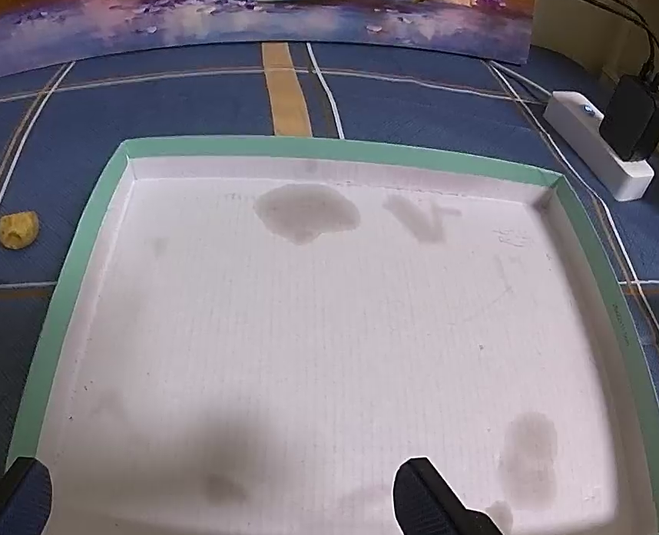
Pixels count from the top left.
Is the camera closer to the surface at (326,142) than to the surface at (316,107)?
Answer: Yes.
Distance of the surface at (183,77) from camera < 6 in?
Answer: No.
Work out how far the surface at (399,411) is from the camera's viewpoint. In inches, please. Reply in plain English.
Answer: The photo places the surface at (399,411) at a depth of 8.0 in.
The surface at (137,380) or the surface at (624,279): which one is nearer the camera? Reply in plain English.
Answer: Of the surface at (137,380) and the surface at (624,279), the shallower in depth is the surface at (137,380).
From the camera's point of view, is the surface at (181,462) more than 5 in away?
Answer: Yes.
